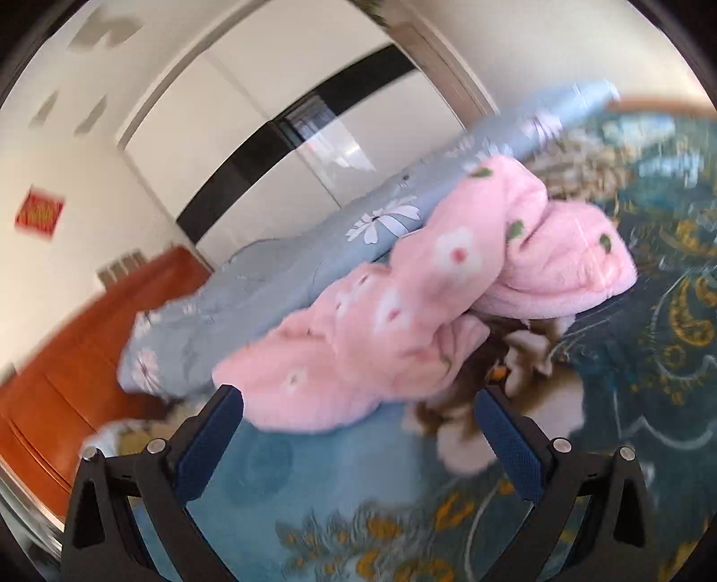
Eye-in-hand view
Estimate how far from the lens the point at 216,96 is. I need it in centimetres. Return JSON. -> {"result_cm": 138.8}
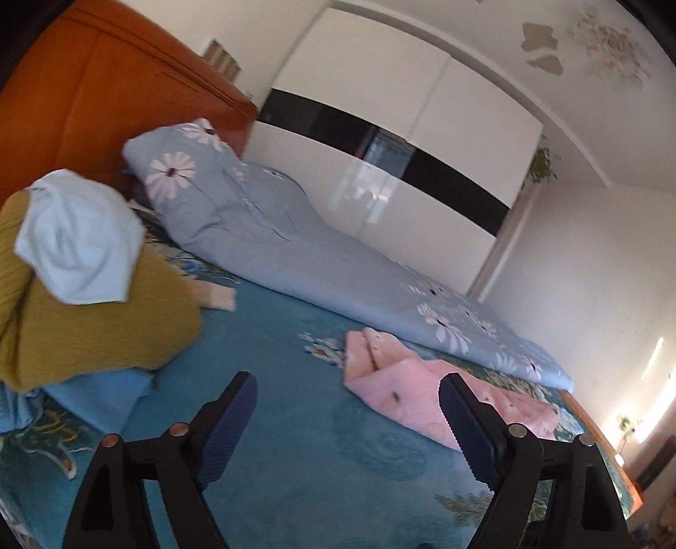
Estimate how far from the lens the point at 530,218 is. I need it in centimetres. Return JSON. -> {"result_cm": 318.5}
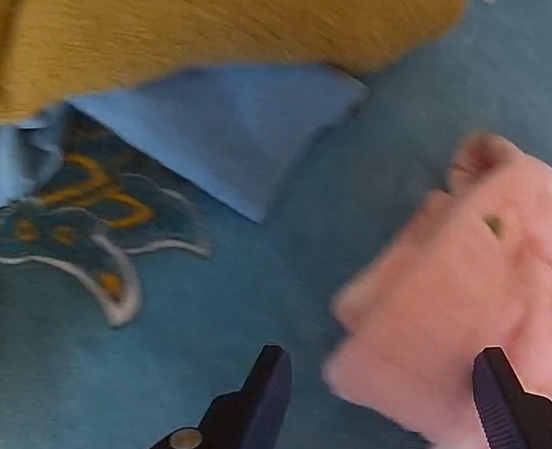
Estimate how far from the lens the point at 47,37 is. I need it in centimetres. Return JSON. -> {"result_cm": 15.8}
